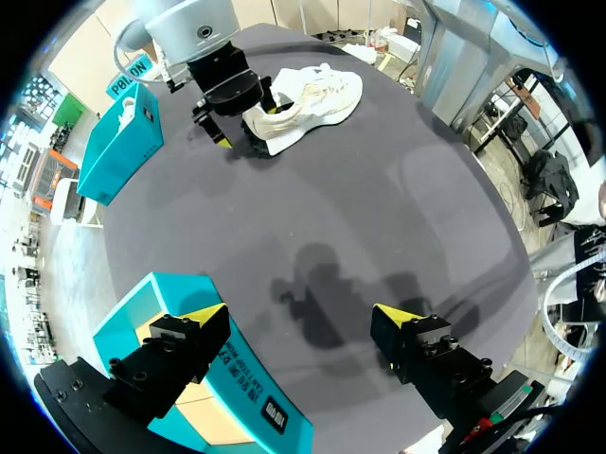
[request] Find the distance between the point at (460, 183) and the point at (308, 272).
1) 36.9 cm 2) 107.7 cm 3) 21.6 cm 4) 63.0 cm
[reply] 1) 36.9 cm
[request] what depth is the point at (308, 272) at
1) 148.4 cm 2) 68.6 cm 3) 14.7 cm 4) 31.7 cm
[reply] 4) 31.7 cm
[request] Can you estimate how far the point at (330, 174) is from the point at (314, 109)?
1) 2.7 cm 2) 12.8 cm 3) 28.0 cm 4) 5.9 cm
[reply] 2) 12.8 cm
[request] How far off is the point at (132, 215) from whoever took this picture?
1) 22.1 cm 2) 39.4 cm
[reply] 2) 39.4 cm
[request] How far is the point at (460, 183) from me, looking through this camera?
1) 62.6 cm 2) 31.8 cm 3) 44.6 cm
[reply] 2) 31.8 cm
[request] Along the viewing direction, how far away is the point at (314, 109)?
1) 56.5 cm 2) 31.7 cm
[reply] 2) 31.7 cm
